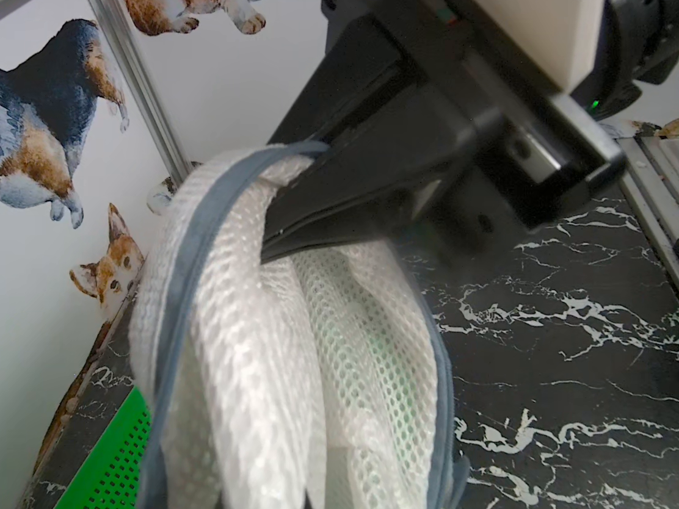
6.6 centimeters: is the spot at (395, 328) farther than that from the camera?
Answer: Yes
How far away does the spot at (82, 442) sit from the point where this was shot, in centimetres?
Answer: 47.1
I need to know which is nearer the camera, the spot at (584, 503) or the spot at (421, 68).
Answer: spot at (421, 68)
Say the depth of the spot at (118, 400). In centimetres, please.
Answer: 50.3
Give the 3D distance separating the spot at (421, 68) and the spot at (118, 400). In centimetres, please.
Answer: 54.6
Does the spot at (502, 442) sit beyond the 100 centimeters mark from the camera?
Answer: No
